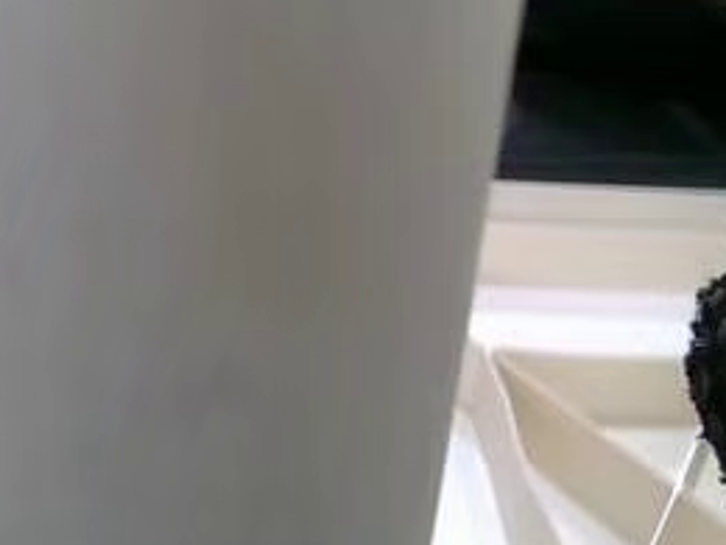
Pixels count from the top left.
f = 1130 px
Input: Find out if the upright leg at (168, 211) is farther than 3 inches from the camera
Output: No
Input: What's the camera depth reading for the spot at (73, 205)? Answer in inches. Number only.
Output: 2.0
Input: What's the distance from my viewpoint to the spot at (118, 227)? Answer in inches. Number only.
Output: 2.0
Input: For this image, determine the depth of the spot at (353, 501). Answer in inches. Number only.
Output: 2.3
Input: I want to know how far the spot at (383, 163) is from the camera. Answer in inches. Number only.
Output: 2.1
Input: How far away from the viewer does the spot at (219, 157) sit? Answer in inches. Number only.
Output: 2.0
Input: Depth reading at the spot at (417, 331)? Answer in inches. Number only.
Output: 2.3
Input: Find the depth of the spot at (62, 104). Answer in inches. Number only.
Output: 1.9
